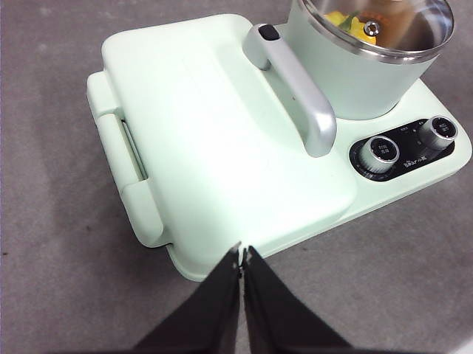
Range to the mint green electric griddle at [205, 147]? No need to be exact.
29 cm

